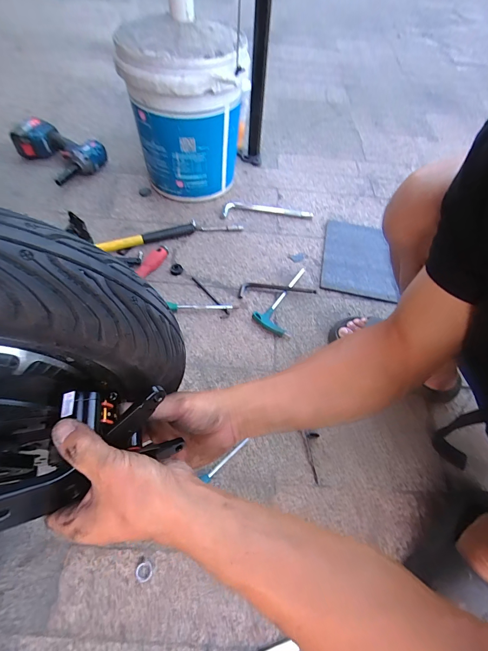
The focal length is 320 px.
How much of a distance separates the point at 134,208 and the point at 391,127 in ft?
3.13

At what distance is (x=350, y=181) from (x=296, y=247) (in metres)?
0.35

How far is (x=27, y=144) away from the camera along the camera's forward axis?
2.947 ft

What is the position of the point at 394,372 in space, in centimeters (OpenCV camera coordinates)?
(15.7, 4.9, 33.4)

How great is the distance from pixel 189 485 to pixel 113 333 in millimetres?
129

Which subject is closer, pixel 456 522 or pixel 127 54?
pixel 456 522

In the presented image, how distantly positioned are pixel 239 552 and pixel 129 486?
0.09 metres

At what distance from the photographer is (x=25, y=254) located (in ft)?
0.68

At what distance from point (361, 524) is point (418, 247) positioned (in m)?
0.43

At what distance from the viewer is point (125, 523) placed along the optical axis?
0.713 feet

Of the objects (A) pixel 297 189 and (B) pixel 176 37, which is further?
(A) pixel 297 189

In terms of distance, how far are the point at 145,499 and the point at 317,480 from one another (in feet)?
1.27

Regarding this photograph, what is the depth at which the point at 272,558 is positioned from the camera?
0.705 feet

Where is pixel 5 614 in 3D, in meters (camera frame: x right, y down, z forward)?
(-0.312, 0.378, 0.417)

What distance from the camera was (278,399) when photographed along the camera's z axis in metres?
0.34

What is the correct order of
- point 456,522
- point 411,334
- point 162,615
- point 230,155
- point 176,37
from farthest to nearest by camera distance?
1. point 230,155
2. point 176,37
3. point 456,522
4. point 162,615
5. point 411,334

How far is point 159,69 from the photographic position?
61.1cm

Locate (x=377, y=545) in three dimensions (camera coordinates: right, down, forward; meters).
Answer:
(0.204, 0.334, 0.485)

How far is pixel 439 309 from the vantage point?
303 millimetres

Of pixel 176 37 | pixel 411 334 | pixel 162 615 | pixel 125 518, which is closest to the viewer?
pixel 125 518

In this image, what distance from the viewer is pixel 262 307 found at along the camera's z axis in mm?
711

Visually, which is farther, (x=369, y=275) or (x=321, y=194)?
(x=321, y=194)

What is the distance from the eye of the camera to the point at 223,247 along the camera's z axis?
2.627ft
